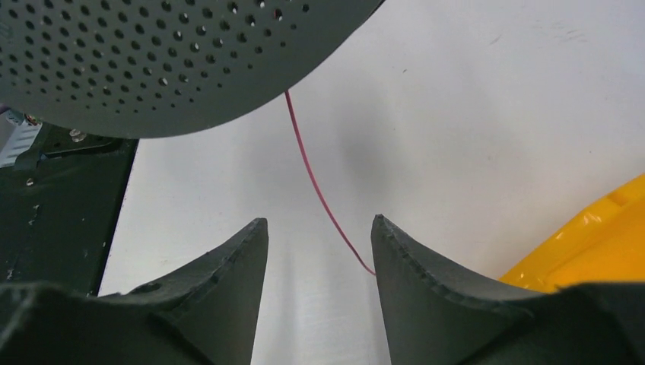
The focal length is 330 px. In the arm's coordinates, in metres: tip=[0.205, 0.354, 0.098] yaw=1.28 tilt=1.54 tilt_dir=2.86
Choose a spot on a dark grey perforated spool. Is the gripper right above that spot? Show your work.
Dark grey perforated spool: pixel (122, 68)
Where the gripper would land: (330, 290)
Gap right in the image ≈ -0.043 m
Gap up in the image ≈ -0.004 m
Image right, in the arm's axes = (cos(yaw), sin(yaw)) = (cos(1.28), sin(1.28)) = (0.287, 0.958)
Image up, in the arm's axes = (-sin(yaw), cos(yaw)) = (-0.958, 0.287)
Move = gap right × image right + gap up × image up = -0.043 × (0.287, 0.958) + (-0.004) × (-0.958, 0.287) = (-0.009, -0.042) m
New position = tip + move = (0.205, 0.354) + (-0.009, -0.042) = (0.196, 0.312) m
Distance to move = √((-0.009)² + (-0.042)²) = 0.043 m
Lined up (within 0.02 m)? 0.043 ≥ 0.02, so no
